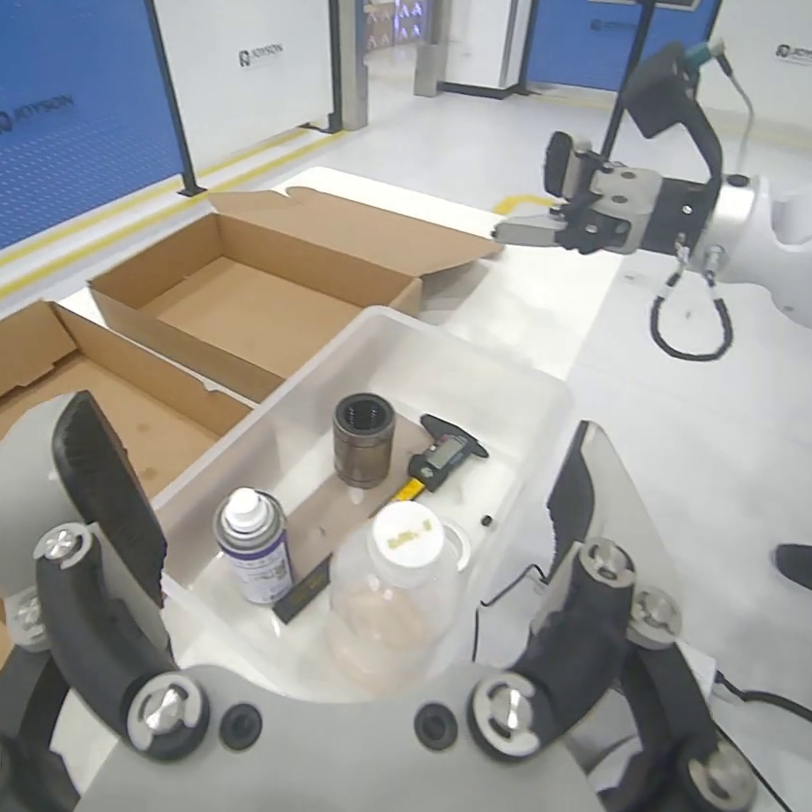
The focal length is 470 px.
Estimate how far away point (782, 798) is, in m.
0.513
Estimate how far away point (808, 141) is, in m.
3.296
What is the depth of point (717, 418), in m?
1.425
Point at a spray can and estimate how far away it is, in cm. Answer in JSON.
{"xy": [257, 544], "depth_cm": 27.2}
